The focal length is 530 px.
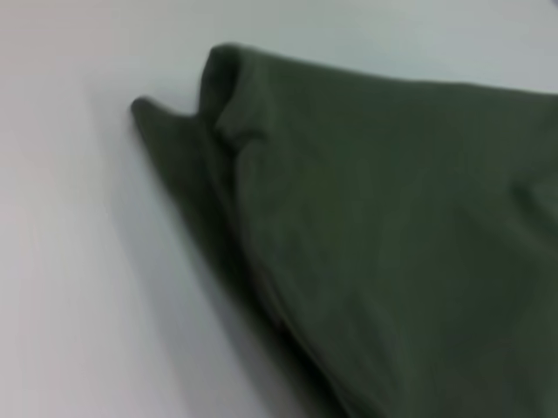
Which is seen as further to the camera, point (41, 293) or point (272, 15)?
point (272, 15)

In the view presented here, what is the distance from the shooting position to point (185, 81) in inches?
12.90

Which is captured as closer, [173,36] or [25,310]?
[25,310]

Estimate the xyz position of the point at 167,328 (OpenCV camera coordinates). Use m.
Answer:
(-0.042, 0.047, 0.213)

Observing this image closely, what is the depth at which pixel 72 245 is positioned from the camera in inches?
8.63

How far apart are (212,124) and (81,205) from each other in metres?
0.085

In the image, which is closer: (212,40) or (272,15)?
(212,40)

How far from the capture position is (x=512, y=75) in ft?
1.980

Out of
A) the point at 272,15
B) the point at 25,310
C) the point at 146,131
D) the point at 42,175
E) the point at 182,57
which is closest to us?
the point at 25,310

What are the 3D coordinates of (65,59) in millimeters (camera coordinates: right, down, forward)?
(-113, -84, 293)

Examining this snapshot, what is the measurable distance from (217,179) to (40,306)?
0.344 feet

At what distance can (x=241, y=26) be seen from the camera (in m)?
0.402

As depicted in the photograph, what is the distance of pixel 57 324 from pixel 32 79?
0.458ft

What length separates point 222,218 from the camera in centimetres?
26.3

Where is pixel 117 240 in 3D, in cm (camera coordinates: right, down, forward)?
(-6.7, 1.2, 23.0)

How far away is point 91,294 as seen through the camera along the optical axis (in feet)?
0.683

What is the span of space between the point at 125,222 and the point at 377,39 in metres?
0.352

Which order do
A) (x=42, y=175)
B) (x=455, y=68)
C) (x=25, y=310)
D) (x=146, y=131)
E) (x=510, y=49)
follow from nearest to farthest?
(x=25, y=310), (x=42, y=175), (x=146, y=131), (x=455, y=68), (x=510, y=49)

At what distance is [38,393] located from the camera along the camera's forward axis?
0.584 ft

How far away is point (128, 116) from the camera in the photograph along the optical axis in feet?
0.936

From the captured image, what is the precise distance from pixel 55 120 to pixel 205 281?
0.360 feet

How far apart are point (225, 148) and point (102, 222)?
0.079m

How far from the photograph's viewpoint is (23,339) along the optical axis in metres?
0.187
